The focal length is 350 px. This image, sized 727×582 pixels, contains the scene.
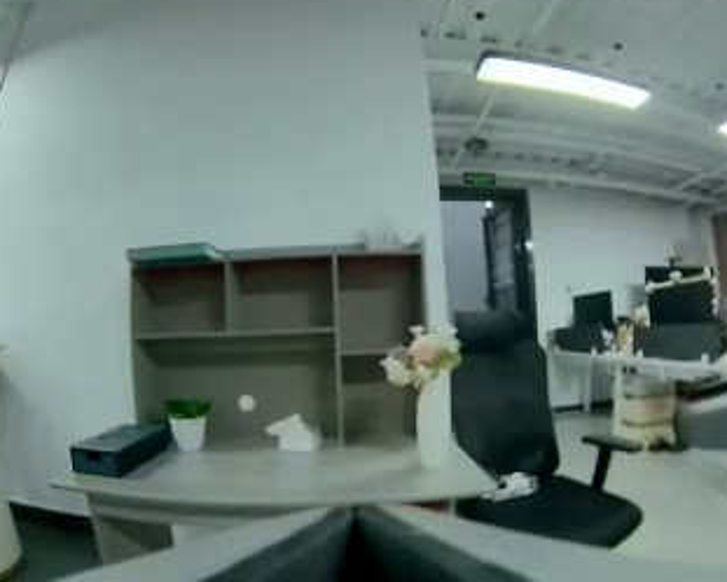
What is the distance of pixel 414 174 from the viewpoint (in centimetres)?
113.2

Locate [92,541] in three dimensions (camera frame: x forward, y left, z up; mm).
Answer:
(907, 1017, -919)

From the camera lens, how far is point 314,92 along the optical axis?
1.14m

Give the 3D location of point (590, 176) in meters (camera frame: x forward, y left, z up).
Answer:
(3.412, -2.408, 1.261)

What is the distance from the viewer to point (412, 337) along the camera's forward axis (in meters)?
1.06

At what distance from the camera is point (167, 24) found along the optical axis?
115.6 cm

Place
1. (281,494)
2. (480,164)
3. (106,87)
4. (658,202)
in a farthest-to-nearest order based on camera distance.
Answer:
(658,202) → (480,164) → (106,87) → (281,494)

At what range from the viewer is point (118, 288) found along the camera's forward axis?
1.03 metres

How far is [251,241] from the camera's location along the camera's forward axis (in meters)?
1.07

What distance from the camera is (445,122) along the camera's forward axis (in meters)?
2.56

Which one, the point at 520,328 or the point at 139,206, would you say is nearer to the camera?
the point at 139,206

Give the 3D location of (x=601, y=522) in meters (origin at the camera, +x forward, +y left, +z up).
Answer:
(0.795, -0.712, -0.651)

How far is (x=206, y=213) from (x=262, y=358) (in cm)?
50.4

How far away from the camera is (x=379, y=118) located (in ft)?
3.76

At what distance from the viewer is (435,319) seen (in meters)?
1.07

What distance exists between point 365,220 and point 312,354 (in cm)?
44.6

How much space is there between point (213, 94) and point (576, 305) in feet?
10.99

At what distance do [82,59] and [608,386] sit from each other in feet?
16.53

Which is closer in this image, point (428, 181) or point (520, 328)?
point (428, 181)

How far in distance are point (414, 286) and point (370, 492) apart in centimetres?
61.5

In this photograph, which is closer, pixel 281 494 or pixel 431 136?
pixel 281 494

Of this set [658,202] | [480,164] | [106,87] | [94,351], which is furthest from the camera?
[658,202]

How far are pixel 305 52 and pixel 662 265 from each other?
4614 millimetres
